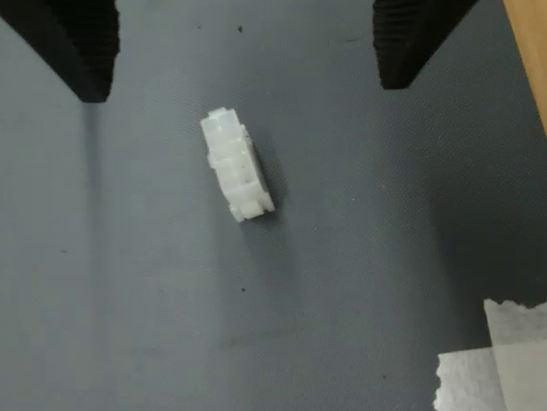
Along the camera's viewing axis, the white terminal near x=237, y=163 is 138 mm out.
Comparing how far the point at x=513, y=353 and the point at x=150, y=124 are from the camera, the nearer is the point at x=513, y=353.
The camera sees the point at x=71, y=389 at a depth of 150 mm.
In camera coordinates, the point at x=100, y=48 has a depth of 142 mm.
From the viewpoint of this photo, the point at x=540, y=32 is 159 mm away.
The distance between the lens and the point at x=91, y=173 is 166 mm.
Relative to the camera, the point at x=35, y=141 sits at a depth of 171 mm.
